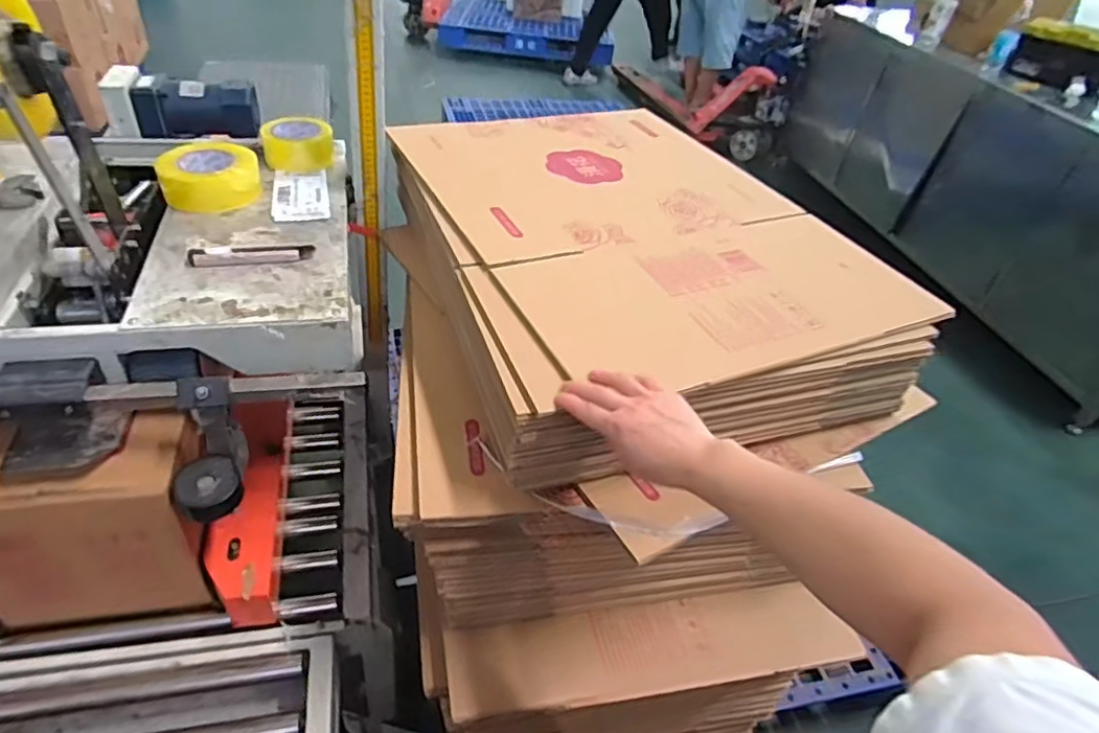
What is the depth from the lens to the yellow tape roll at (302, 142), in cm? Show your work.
Opposite edges: (261, 145), (334, 145)
True span parallel to the image plane ~ 12.3 cm
Span in pixels = 334 - 261 = 73 px
Focal length ~ 620 px
Distance = focal length * true span / span in pixels = 620 * 12.3 / 73 = 104.5 cm
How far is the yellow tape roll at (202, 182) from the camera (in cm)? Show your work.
Opposite edges: (156, 177), (261, 177)
True span parallel to the image plane ~ 15.9 cm
Span in pixels = 261 - 156 = 105 px
Distance = focal length * true span / span in pixels = 620 * 15.9 / 105 = 93.9 cm
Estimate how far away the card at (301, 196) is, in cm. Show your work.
Opposite edges: (271, 196), (329, 196)
True span parallel to the image plane ~ 9.1 cm
Span in pixels = 329 - 271 = 58 px
Distance = focal length * true span / span in pixels = 620 * 9.1 / 58 = 97.3 cm
